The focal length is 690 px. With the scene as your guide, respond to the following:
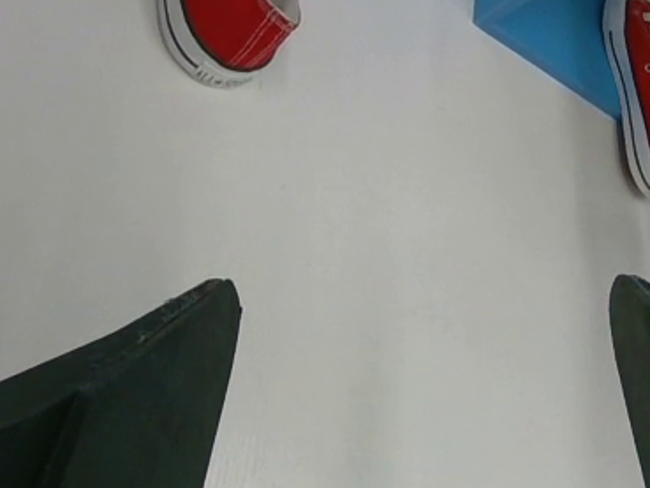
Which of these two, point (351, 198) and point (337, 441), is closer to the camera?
point (337, 441)

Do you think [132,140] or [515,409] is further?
[515,409]

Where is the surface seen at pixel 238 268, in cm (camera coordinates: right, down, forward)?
(-4.7, 1.3, 39.8)

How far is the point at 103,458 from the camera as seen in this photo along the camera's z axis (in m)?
0.095

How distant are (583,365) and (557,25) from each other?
32.2cm

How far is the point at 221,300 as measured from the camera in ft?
0.466

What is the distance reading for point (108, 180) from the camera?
0.369m

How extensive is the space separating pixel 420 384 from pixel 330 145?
16.7 centimetres

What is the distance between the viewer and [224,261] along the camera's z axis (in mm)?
394

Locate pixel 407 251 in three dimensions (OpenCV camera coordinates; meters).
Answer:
(0.057, 0.005, 0.470)

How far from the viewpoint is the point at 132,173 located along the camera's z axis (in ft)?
1.239

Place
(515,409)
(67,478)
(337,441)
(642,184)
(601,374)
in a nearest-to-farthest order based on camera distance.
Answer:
(67,478) → (337,441) → (515,409) → (601,374) → (642,184)

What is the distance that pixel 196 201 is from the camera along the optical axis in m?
0.393

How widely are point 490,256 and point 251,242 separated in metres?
0.200

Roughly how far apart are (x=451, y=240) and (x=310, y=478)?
0.195m

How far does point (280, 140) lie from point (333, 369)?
0.472ft

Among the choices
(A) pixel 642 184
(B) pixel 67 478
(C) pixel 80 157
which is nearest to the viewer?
(B) pixel 67 478

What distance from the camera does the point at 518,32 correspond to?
0.589 meters

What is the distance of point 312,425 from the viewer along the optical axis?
0.399m

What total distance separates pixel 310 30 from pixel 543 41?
255mm

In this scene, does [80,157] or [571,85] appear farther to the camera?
[571,85]

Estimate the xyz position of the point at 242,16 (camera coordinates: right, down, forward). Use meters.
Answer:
(-0.044, -0.122, 0.372)

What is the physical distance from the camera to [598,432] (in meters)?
0.532
